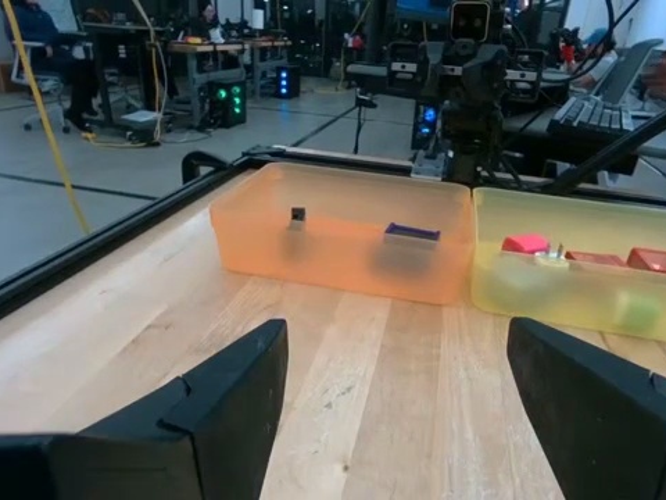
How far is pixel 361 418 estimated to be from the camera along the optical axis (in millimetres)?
297

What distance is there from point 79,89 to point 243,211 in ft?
16.113

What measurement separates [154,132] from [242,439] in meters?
4.826

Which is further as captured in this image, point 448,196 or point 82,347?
point 448,196

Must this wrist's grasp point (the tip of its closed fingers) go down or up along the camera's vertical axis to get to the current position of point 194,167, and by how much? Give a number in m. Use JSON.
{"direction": "up", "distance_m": 0.151}

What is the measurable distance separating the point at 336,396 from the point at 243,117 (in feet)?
17.406

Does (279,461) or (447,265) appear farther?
(447,265)

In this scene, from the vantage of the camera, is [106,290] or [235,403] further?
[106,290]

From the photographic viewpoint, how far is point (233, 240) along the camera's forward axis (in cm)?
44.3

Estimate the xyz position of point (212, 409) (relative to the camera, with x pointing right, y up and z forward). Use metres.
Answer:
(-0.017, -0.023, 0.065)

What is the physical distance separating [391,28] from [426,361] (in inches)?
41.34

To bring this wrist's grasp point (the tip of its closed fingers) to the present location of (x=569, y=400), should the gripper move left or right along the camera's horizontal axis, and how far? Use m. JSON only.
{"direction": "right", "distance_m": 0.027}

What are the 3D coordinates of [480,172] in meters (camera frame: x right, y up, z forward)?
(0.242, 0.126, 0.723)

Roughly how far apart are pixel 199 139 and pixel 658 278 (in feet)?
15.089

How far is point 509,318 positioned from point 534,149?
64.4 centimetres

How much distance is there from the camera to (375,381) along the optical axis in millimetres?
326

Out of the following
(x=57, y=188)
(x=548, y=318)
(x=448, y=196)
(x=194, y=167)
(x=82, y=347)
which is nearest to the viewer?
(x=82, y=347)

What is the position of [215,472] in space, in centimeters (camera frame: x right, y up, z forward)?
(-1.7, -3.3, 6.6)

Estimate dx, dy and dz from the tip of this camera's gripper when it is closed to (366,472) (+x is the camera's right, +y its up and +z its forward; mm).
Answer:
(4, -111, 153)

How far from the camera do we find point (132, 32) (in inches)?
170.13

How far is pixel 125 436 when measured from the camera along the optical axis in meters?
0.058

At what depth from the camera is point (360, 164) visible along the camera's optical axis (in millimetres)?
787

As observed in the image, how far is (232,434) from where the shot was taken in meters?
0.072

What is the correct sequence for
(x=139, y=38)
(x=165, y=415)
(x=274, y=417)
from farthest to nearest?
(x=139, y=38)
(x=274, y=417)
(x=165, y=415)

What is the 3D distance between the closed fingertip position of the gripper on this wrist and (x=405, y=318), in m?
0.296

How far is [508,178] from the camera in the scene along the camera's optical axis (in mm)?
745

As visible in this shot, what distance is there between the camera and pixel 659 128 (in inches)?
24.01
